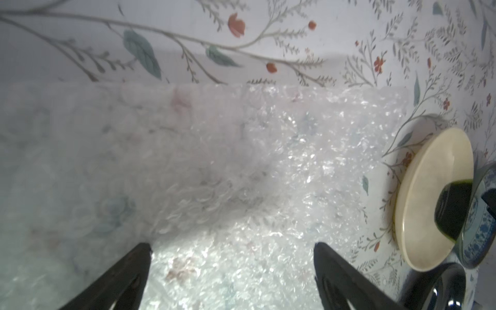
For the fingertips to be even with the bubble wrap at <221, 173>, the arm must advance 0.025 metres.
From the lens, the cream dinner plate at <441, 164> is about 0.196 metres away.
To face the bubble wrap at <221, 173> head-on, the arm should shift in its camera frame up.
Taken left-right from the claw, the bubble wrap at <221, 173> is located 0.011 metres to the left.
